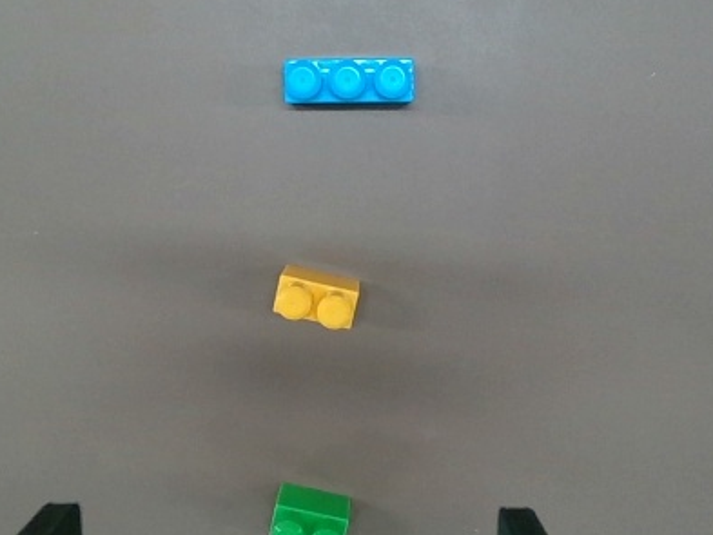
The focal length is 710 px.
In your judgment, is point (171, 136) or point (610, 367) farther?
point (610, 367)

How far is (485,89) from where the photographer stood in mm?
543

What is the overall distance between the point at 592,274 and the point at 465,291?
0.10 meters

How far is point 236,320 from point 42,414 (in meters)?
0.20

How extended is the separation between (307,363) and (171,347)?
11.6 centimetres

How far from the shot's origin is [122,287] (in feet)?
1.90

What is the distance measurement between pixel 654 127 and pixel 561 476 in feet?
0.99

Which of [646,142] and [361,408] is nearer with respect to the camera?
[646,142]

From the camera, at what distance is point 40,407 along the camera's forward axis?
23.80 inches

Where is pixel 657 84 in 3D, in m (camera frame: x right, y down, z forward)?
(0.231, -0.141, 0.542)

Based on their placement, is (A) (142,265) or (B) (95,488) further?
(B) (95,488)

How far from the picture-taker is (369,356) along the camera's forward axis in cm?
59.3

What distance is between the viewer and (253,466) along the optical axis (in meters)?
0.62

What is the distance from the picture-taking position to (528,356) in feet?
1.94

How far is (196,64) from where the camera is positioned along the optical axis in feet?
1.77

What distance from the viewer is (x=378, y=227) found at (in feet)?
1.86

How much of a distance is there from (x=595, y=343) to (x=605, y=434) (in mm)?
83

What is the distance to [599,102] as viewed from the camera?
545 mm

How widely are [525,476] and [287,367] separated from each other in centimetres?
22.7

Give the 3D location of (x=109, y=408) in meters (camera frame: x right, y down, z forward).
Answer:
(-0.214, 0.123, 0.604)

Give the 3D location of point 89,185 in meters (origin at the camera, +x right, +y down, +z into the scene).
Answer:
(-0.216, -0.066, 0.561)
